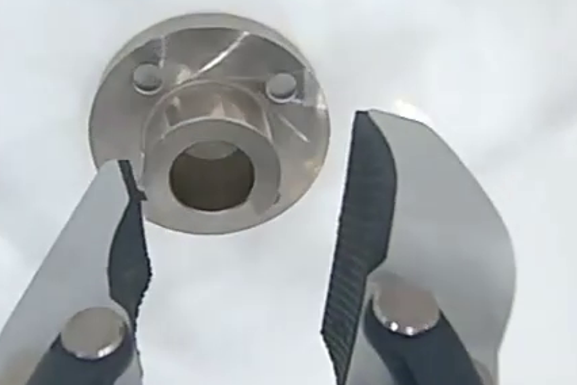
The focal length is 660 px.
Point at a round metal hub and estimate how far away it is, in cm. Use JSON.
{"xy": [216, 109], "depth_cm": 15.8}
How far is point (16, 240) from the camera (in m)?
0.187
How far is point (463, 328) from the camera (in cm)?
9.2
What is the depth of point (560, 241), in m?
0.204
